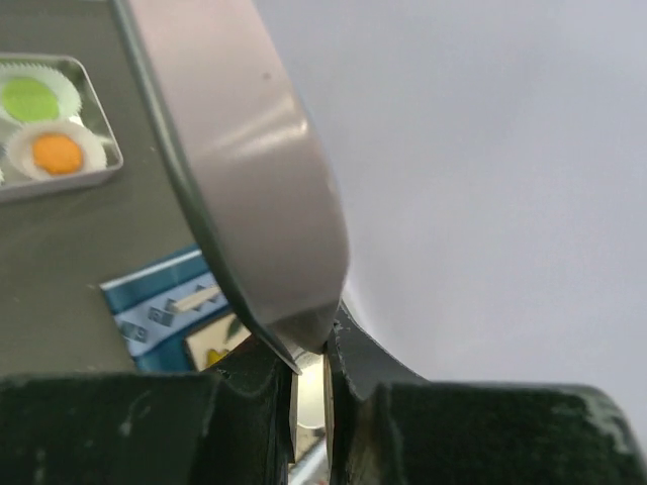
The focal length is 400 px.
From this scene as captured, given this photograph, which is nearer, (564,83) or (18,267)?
(18,267)

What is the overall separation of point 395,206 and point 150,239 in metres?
0.330

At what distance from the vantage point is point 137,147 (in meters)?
0.462

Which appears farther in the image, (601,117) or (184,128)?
(601,117)

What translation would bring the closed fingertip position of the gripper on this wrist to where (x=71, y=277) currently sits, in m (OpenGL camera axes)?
(-0.242, -0.011, -0.234)

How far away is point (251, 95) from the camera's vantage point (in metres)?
0.068

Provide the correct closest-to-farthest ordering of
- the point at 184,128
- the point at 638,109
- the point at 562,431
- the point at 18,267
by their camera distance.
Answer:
1. the point at 562,431
2. the point at 184,128
3. the point at 18,267
4. the point at 638,109

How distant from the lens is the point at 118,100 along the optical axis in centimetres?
45.7

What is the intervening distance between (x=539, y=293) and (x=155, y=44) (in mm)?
539

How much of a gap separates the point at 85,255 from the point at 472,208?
45.0 centimetres

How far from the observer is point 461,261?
54.6 cm

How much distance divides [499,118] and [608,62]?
107 mm

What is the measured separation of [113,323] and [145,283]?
0.170 ft

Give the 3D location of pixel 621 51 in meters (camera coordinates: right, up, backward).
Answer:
(0.281, 0.184, -0.369)

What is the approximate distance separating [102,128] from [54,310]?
0.608ft

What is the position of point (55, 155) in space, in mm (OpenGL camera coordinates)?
(-260, 88, -379)

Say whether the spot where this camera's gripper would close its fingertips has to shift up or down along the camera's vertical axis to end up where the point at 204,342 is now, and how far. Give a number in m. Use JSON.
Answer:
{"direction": "down", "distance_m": 0.089}

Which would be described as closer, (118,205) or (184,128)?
(184,128)

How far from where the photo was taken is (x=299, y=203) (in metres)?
0.074

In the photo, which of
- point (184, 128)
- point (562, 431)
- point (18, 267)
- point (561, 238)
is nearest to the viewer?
point (562, 431)

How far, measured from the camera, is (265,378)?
0.239 ft

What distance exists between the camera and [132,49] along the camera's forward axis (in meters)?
0.063

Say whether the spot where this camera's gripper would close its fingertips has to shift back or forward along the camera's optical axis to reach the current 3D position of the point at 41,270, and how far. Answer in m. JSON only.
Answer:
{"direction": "forward", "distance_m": 0.218}

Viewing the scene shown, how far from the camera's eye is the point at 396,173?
1.810 feet

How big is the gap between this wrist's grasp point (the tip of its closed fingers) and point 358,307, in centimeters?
54.7

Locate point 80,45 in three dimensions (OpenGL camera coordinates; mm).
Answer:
(-272, 224, -439)

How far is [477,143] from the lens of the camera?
1.558 ft
